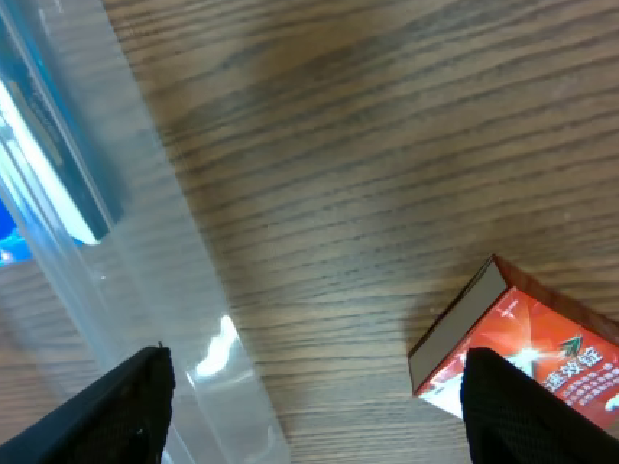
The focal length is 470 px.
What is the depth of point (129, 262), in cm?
22.4
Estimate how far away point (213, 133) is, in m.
0.196
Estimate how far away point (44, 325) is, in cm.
24.2
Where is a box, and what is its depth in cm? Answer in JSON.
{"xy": [571, 349], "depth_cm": 19.4}
